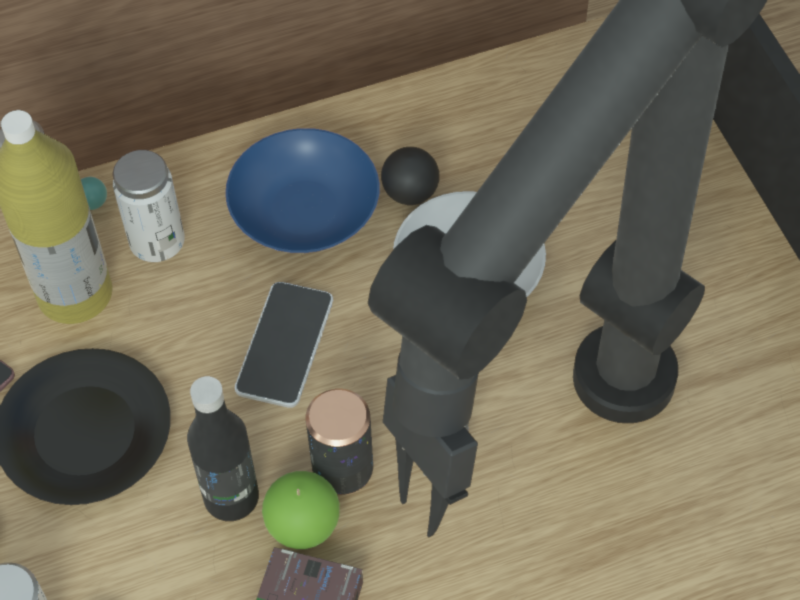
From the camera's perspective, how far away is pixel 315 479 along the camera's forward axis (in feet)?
5.368

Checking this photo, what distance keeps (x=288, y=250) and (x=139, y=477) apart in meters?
0.314

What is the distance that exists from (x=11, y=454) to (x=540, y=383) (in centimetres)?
58.2

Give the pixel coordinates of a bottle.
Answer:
(51, 223)

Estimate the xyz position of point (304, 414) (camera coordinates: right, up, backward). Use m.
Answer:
(-0.105, -0.126, -1.753)

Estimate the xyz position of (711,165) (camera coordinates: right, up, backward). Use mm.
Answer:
(378, 163, -1929)

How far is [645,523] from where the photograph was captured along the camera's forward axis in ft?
5.505

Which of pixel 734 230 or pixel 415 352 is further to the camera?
pixel 734 230

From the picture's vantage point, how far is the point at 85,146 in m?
2.181

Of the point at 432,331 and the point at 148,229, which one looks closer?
the point at 432,331

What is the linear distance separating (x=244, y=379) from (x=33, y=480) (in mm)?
252

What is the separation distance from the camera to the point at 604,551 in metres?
1.661

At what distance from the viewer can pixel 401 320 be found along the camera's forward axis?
1.251 meters

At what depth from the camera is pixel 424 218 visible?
185.9cm

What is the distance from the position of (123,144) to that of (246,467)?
2.440 feet

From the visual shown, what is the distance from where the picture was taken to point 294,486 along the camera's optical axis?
5.333ft

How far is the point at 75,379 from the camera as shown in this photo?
1.771 metres

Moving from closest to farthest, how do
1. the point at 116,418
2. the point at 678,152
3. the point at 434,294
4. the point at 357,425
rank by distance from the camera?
the point at 434,294, the point at 678,152, the point at 357,425, the point at 116,418
